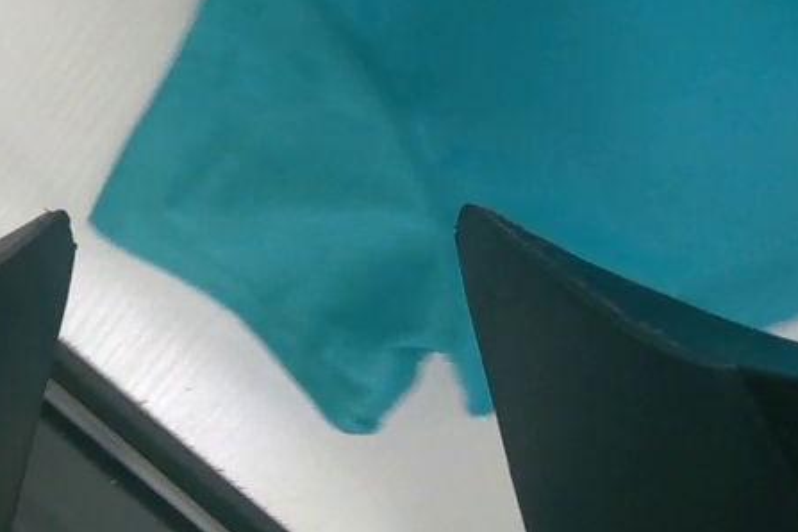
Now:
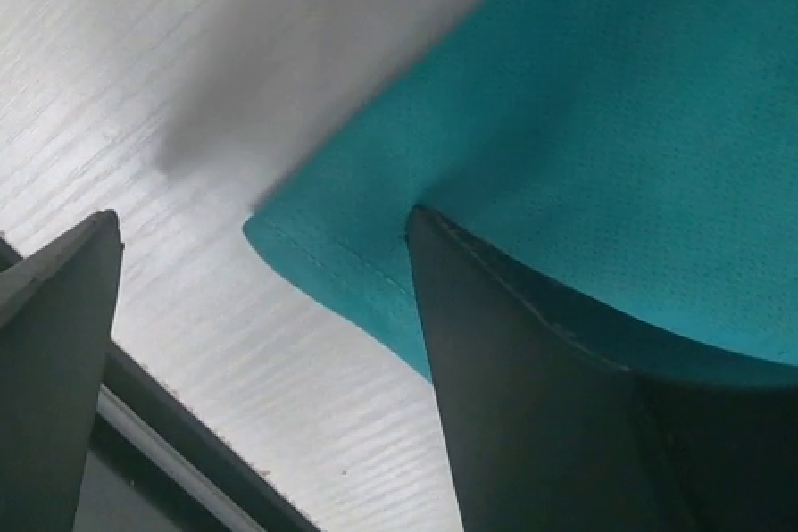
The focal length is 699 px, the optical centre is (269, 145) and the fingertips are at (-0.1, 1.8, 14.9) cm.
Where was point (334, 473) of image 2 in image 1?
[183, 391]
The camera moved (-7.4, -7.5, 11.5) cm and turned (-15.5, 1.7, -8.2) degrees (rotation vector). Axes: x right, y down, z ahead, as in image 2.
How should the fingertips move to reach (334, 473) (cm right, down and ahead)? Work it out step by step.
In image 1: (183, 391)
Lens distortion: small
Corrected for the turn = (183, 391) rotated by (15.5, -1.7, 8.2) degrees = (147, 179)
Parallax in y = 179 - 473 = -294 px
Pixels from centre = 179 - 145 = 34 px
Depth = (focal length × move down - pixels from centre × move ahead) / parallax = (699 × (-7.5) - 34 × 11.5) / (-294) = (-5242.5 - 391) / (-294) = -5633.5 / (-294) = 19.2 cm
Right of the camera = (x - centre x) × depth / focal length = (334 - 269) × 19.2 / 699 = 1.8 cm
Down from the camera = (y - centre y) × depth / focal length = (473 - 145) × 19.2 / 699 = 9.0 cm
From the fingertips = (right, down, depth) - fingertips = (1.8, 9.0, 19.2) - (-0.1, 1.8, 14.9) = (1.9, 7.2, 4.3) cm
Between the fingers? no
